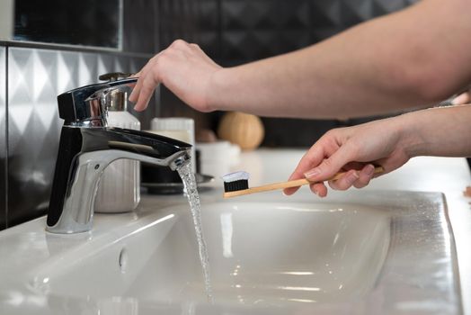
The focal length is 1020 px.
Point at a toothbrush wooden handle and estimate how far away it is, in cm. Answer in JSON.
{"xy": [284, 184], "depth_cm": 107.3}
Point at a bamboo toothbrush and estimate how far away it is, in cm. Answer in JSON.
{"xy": [242, 183], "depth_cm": 108.8}
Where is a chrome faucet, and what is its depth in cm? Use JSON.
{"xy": [98, 152], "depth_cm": 109.4}
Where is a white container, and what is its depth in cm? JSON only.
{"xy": [119, 173], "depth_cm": 120.8}
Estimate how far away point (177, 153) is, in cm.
106.0
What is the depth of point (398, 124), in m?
1.12
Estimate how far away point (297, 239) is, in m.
1.32
